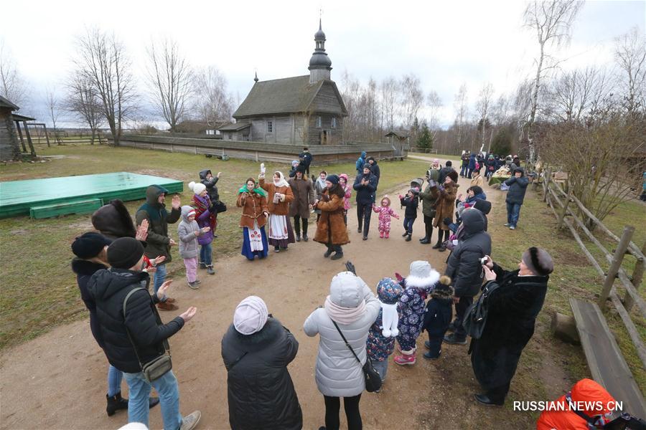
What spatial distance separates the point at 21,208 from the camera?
855cm

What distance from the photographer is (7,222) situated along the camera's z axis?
26.9ft

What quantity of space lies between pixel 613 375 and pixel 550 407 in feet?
4.47

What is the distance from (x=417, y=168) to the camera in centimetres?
2486

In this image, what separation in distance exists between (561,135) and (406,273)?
10.3 m

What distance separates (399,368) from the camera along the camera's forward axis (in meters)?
3.57

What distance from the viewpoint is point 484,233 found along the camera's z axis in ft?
12.3

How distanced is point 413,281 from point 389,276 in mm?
2791

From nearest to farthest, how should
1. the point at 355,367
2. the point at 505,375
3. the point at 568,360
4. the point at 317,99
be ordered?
the point at 355,367
the point at 505,375
the point at 568,360
the point at 317,99

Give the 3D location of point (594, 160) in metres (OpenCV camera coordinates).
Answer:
(7.82, -1.58, 8.70)

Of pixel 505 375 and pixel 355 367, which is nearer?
pixel 355 367

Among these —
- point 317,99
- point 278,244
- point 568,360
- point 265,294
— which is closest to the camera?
point 568,360

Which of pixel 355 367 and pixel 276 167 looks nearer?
pixel 355 367

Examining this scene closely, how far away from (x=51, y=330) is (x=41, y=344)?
30 cm

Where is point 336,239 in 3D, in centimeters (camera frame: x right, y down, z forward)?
(28, 51, 634)

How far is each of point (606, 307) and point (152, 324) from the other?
636cm

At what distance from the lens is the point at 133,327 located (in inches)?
85.8

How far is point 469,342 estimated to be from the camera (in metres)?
4.11

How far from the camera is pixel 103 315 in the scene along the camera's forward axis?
88.2 inches

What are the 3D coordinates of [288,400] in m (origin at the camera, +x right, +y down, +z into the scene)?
(-0.24, 1.33, 2.16)

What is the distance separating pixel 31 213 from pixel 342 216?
28.8 feet

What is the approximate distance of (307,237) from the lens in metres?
7.85

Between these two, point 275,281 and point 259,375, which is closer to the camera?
point 259,375
